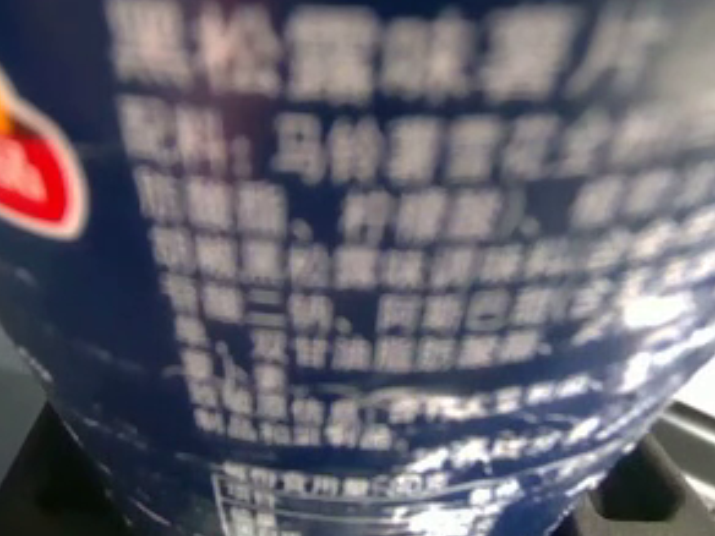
| sensor-to-point at (314, 468) distance (centimetres) | 6 |
| real distance the point at (324, 520) to the point at (216, 468) (centimetres) | 1 |
| the point at (216, 468) camera range (centimetres) | 6 |
